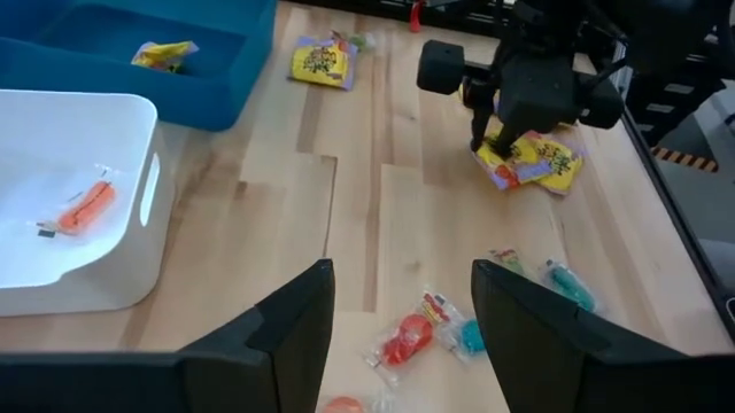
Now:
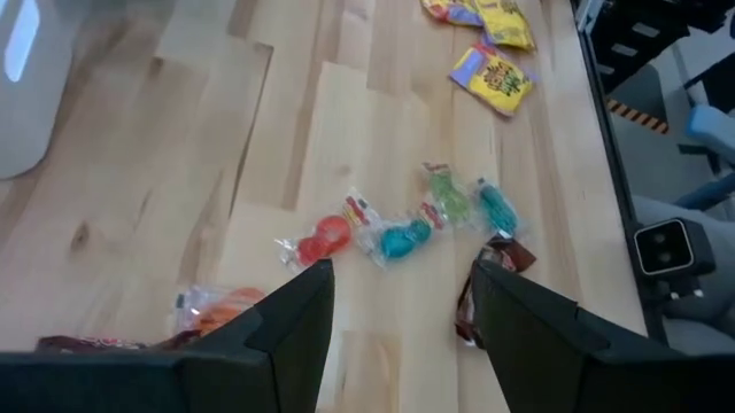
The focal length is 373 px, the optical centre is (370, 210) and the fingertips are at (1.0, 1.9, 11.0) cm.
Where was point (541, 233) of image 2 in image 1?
[622, 310]
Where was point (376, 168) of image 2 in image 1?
[445, 261]
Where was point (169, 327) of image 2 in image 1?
out of view
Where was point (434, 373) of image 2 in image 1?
out of view
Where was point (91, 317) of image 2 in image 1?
out of view
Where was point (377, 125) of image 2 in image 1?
[439, 219]
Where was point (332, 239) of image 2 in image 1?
[416, 338]
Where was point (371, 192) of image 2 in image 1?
[444, 286]
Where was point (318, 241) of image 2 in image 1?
[403, 342]
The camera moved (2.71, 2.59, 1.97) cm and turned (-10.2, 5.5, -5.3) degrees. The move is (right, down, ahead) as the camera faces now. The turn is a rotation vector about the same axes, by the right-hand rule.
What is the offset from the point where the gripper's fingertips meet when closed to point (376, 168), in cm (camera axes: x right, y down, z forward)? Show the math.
Match in image 1: (445, 261)
Lens distortion: small
Corrected for the turn = (445, 261) rotated by (10.2, -5.5, 5.3) degrees = (406, 199)
Shift in y = 199 − 168 = 31 px
Pixels from centre = 199 − 210 = -11 px
Depth = (focal length × move down − pixels from centre × move ahead) / shift = (373 × 2.59 − (-11) × 1.97) / 31 = (966.07 − (-21.67)) / 31 = 987.74 / 31 = 31.9 cm
Right of the camera = (x − centre x) × depth / focal length = (376 − 370) × 31.9 / 373 = 0.5 cm
Down from the camera = (y − centre y) × depth / focal length = (168 − 210) × 31.9 / 373 = -3.6 cm
From the fingertips = (right, down, depth) − fingertips = (0.5, -3.6, 31.9) − (1.0, 1.9, 11.0) = (-0.5, -5.5, 20.9) cm
Between the fingers? no
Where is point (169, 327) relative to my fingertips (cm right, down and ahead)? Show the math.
Match in image 1: out of view, so can't triangulate
Depth ≈ 22.6 cm
Right of the camera ≈ -12.3 cm
Down from the camera ≈ 7.2 cm
From the fingertips = (right, down, depth) − fingertips = (-12.3, 7.2, 22.6) − (1.0, 1.9, 11.0) = (-13.3, 5.3, 11.6) cm
Between the fingers? no
